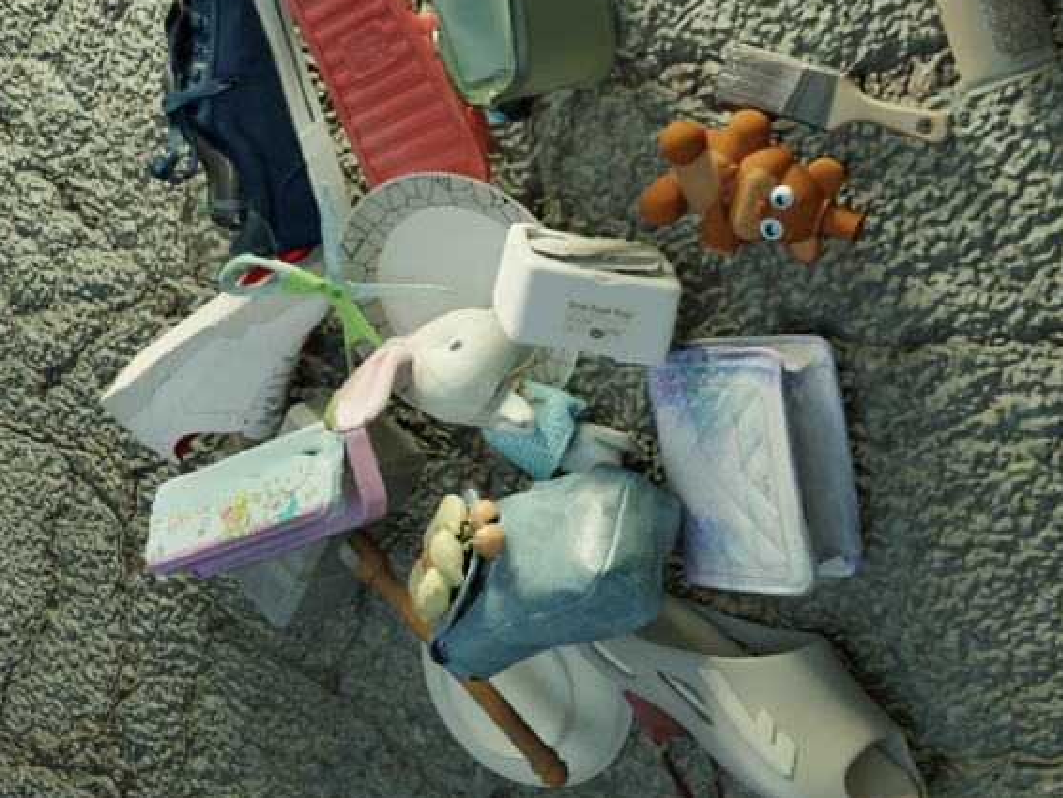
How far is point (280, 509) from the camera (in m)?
1.208
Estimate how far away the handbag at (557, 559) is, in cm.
112.6
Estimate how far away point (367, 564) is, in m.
1.207
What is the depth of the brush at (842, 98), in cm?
104.4
